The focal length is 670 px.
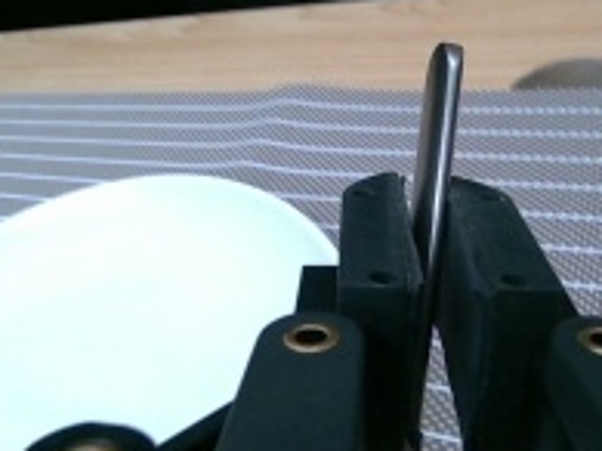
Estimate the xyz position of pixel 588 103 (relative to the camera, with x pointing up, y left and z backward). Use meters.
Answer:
(0.043, -0.103, -0.229)

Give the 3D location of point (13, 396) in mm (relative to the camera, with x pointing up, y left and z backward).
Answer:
(-52, 87, -217)

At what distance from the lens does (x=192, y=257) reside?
0.754 ft

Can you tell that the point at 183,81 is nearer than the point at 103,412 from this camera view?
No

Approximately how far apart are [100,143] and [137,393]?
0.500ft

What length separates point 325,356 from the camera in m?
0.067

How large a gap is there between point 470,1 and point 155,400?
22.3 centimetres

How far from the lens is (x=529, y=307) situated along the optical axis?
7.4 centimetres

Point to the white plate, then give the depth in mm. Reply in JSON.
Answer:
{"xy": [16, 328], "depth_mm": 238}

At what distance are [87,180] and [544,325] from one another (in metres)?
0.257

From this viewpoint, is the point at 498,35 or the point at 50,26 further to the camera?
the point at 50,26

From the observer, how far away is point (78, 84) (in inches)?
14.62

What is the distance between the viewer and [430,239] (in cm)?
9.5

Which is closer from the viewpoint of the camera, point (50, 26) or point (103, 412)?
point (103, 412)

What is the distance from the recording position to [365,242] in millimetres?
86

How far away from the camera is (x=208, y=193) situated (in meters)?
0.233

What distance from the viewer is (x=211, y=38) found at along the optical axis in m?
0.361

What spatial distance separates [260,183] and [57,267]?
0.256ft
